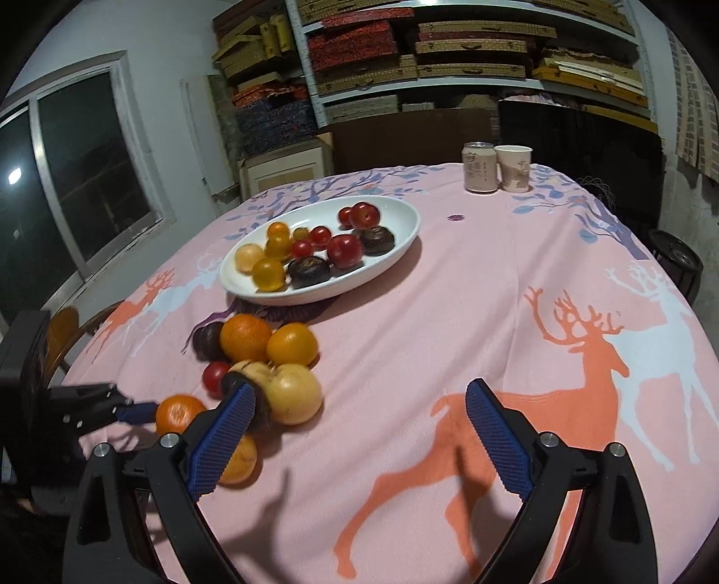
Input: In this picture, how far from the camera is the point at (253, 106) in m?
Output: 1.324 metres
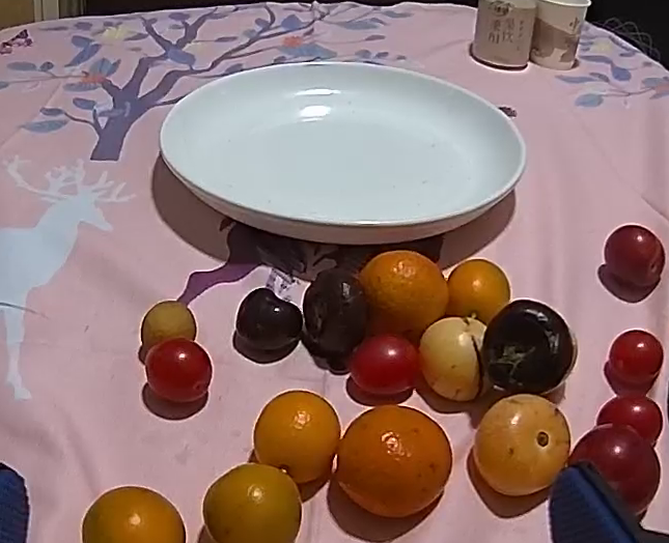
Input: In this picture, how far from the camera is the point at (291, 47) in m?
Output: 0.675 metres
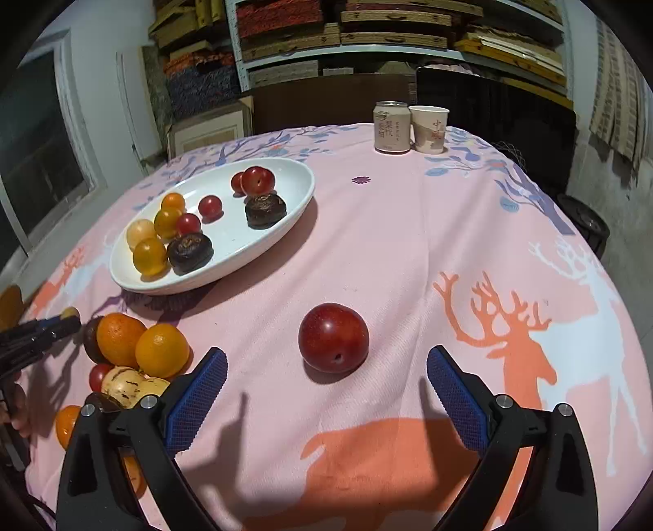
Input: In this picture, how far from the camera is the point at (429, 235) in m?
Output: 0.214 metres
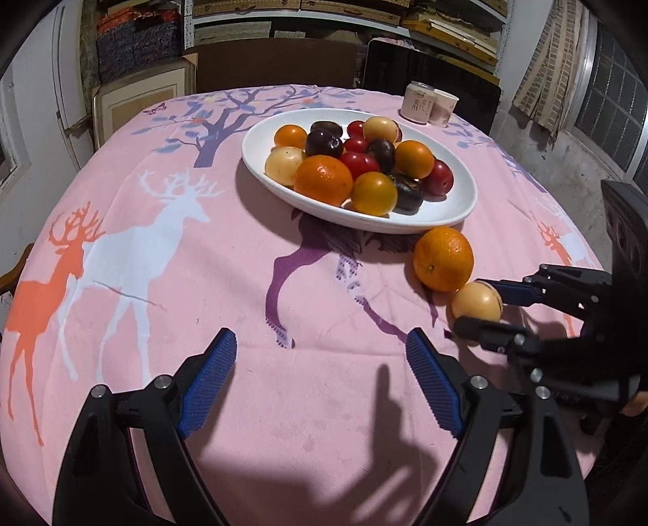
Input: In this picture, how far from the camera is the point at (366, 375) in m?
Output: 0.134 metres
